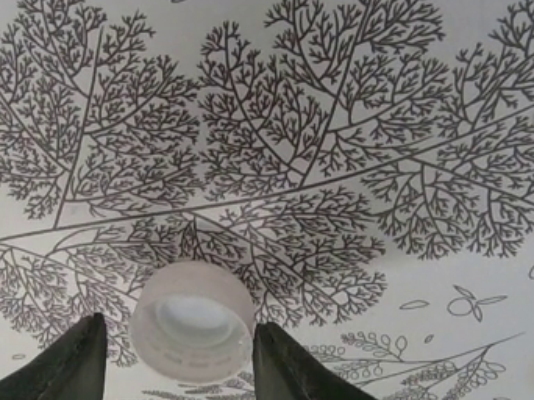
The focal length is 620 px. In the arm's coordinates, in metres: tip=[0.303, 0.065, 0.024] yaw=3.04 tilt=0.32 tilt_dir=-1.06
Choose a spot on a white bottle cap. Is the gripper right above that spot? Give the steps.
White bottle cap: at (194, 321)
Spot straight below the gripper: (181, 316)
Gap right in the image ≈ 0.003 m
Gap up in the image ≈ -0.003 m
Image right, in the arm's axes = (cos(yaw), sin(yaw)) = (cos(3.04), sin(3.04)) = (-0.995, 0.101)
Image up, in the arm's axes = (-sin(yaw), cos(yaw)) = (-0.101, -0.995)
Move = gap right * image right + gap up * image up = 0.003 * (-0.995, 0.101) + (-0.003) * (-0.101, -0.995) = (-0.003, 0.003) m
New position = tip + move = (0.303, 0.065) + (-0.003, 0.003) = (0.300, 0.068) m
Length of the move = sqrt((-0.003)^2 + 0.003^2) = 0.004 m
Lined up (within 0.02 m)? 0.004 < 0.02, so yes
